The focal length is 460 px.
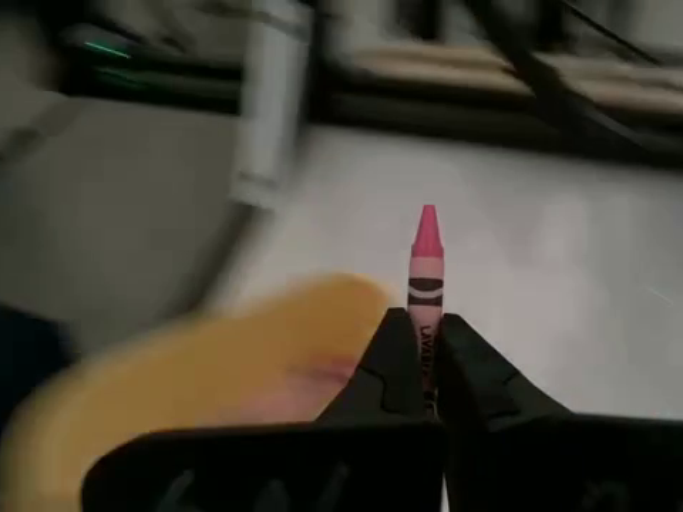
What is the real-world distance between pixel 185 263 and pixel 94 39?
81.4 centimetres

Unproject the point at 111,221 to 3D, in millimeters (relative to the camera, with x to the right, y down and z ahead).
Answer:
(-640, -97, 1344)

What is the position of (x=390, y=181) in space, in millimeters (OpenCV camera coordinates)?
(39, -59, 362)

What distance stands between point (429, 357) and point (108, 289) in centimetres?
124.1

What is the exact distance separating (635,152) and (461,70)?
0.169 metres

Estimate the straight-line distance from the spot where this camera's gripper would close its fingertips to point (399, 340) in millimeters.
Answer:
24

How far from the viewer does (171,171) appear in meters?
1.425

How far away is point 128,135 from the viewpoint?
1615 mm

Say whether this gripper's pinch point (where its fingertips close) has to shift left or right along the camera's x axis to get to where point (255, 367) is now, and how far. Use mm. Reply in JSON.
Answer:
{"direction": "left", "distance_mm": 61}

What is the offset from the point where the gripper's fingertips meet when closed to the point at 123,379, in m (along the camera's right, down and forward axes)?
(-0.111, 0.032, 0.092)

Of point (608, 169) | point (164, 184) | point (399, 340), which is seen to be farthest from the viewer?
point (164, 184)

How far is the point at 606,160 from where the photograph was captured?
359mm

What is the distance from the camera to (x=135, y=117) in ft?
5.576

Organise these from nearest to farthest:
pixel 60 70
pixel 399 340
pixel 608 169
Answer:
pixel 399 340, pixel 608 169, pixel 60 70

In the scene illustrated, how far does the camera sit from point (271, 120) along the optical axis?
355mm

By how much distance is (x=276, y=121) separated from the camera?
0.359m

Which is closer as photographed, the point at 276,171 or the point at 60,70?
the point at 276,171

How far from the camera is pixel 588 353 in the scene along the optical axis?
260 mm

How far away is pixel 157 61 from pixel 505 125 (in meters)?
0.330

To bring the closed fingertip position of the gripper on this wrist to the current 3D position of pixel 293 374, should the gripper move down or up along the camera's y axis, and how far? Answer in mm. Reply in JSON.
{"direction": "down", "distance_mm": 41}

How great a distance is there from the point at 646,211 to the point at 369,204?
20.9 cm

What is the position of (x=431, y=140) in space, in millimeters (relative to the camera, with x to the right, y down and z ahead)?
(78, -99, 391)

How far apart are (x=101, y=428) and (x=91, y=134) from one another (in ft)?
5.546

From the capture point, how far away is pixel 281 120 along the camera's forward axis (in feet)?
1.197

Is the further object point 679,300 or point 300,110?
point 300,110

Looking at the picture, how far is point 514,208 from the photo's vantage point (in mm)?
337
